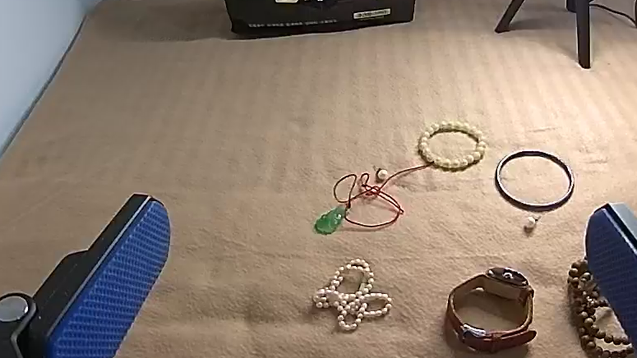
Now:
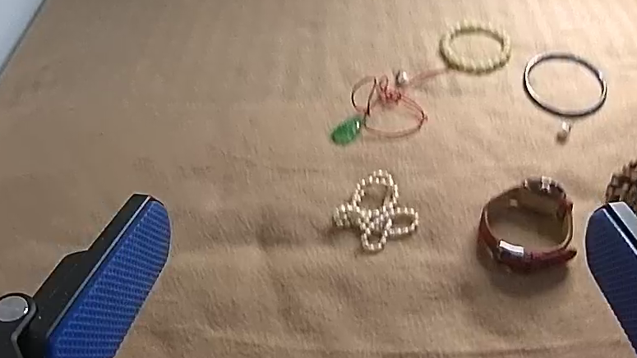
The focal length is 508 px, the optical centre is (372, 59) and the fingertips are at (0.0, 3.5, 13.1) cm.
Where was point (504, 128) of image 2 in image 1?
[474, 221]
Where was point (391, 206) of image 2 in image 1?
[366, 290]
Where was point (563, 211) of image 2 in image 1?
[525, 297]
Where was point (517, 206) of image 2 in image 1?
[482, 292]
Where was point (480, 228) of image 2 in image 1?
[447, 312]
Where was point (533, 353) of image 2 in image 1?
out of view
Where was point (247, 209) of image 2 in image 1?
[235, 288]
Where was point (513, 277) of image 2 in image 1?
[475, 356]
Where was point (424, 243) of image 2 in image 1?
[395, 324]
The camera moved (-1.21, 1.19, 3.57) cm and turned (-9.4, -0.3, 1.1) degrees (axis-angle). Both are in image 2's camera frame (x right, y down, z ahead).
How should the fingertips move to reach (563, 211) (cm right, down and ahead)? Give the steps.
In image 1: (525, 297)
Lens distortion: noticeable, but triangulation still works here
Corrected for the turn = (525, 297) rotated by (9.4, 0.3, -1.1) degrees = (522, 199)
Disparity in x = 522 − 563 = -41 px
Pixels from centre = 522 − 372 = 150 px
Depth = (focal length × move right − pixels from centre × move ahead) / disparity = (508 × (-1.21) − 150 × 3.57) / (-41) = (-614.68 − 535.5) / (-41) = -1150.18 / (-41) = 28.1 cm
Right of the camera ≈ 11.5 cm
Down from the camera ≈ 9.2 cm
From the fingertips = (right, down, depth) − fingertips = (11.5, 9.2, 28.1) − (0.0, 3.5, 13.1) = (11.5, 5.7, 15.0) cm
If I closed now, would that point be between the fingertips? no
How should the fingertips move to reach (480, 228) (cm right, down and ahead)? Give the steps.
In image 1: (447, 312)
Lens distortion: noticeable, but triangulation still works here
Corrected for the turn = (447, 312) rotated by (9.4, 0.3, -1.1) degrees = (449, 214)
Disparity in x = 449 − 480 = -31 px
Pixels from centre = 449 − 372 = 77 px
Depth = (focal length × move right − pixels from centre × move ahead) / disparity = (508 × (-1.21) − 77 × 3.57) / (-31) = (-614.68 − 274.89) / (-31) = -889.57 / (-31) = 28.7 cm
Right of the camera ≈ 6.5 cm
Down from the camera ≈ 10.2 cm
From the fingertips = (right, down, depth) − fingertips = (6.5, 10.2, 28.7) − (0.0, 3.5, 13.1) = (6.5, 6.7, 15.6) cm
If I closed now, would that point be between the fingertips? no
